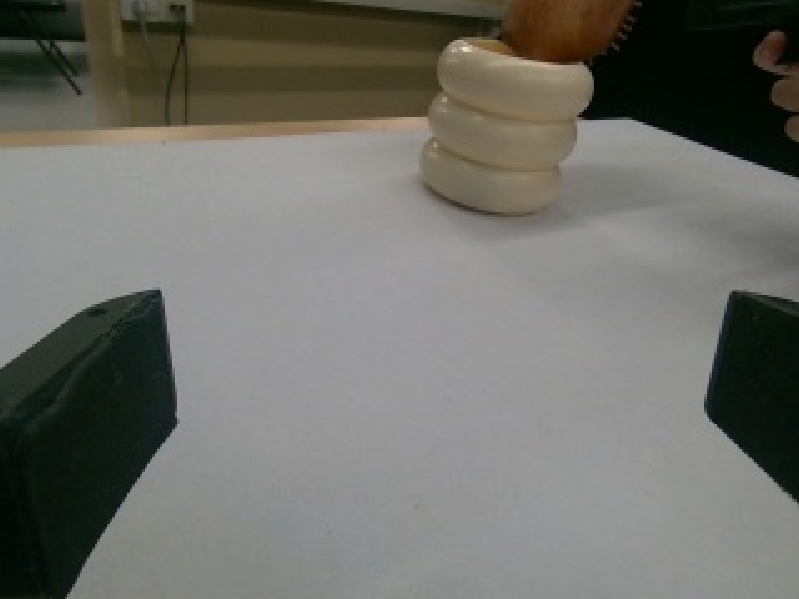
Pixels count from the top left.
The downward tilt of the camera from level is 33 deg.
